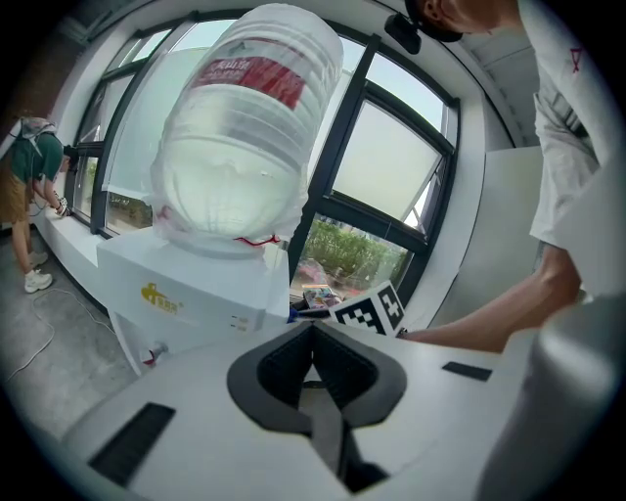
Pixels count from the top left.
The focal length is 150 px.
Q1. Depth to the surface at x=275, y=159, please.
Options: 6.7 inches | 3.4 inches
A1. 6.7 inches

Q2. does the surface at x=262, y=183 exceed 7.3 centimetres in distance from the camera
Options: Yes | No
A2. Yes

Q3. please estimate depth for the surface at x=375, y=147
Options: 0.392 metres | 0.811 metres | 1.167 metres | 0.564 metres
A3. 0.811 metres

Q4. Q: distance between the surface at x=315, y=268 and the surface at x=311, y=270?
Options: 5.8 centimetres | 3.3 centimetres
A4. 3.3 centimetres

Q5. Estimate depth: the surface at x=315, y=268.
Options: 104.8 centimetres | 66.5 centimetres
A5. 104.8 centimetres

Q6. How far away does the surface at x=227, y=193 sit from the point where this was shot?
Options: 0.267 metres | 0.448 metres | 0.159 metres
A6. 0.159 metres

